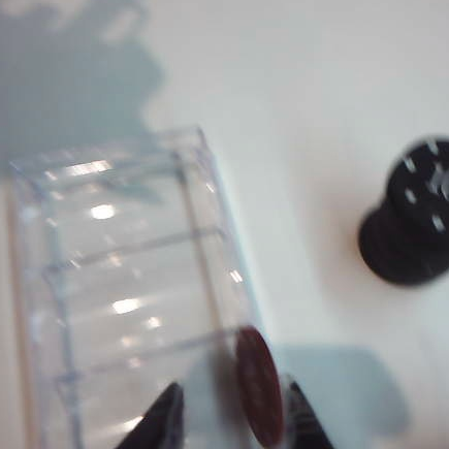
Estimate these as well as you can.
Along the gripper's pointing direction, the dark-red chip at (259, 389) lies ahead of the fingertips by 38 mm.
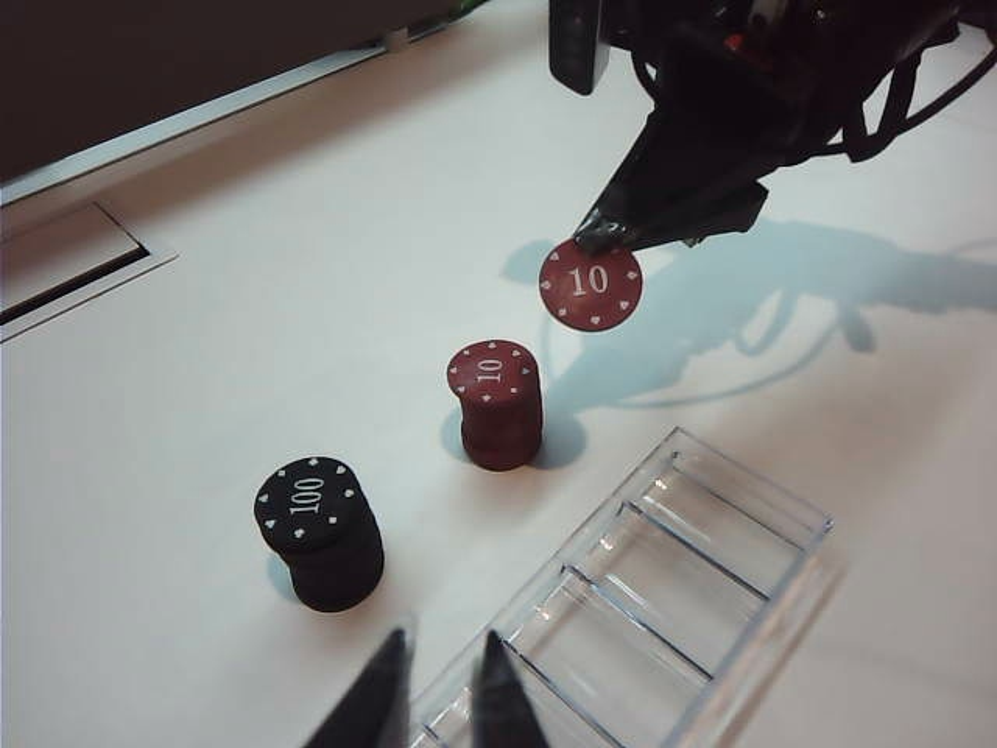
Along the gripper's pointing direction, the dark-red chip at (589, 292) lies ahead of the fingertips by 180 mm.
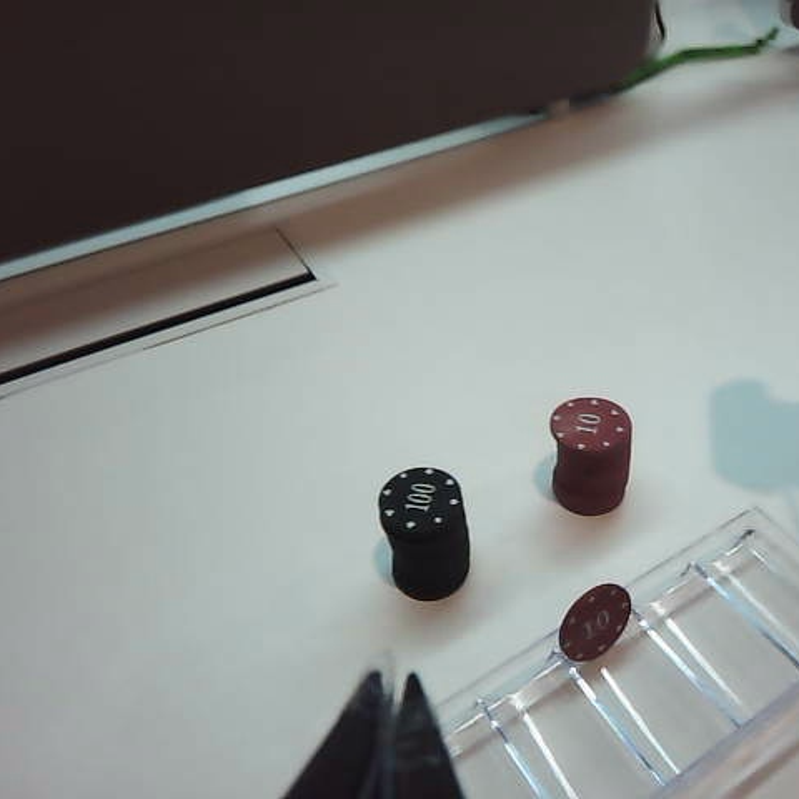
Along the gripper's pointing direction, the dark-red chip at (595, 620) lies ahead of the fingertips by 177 mm.
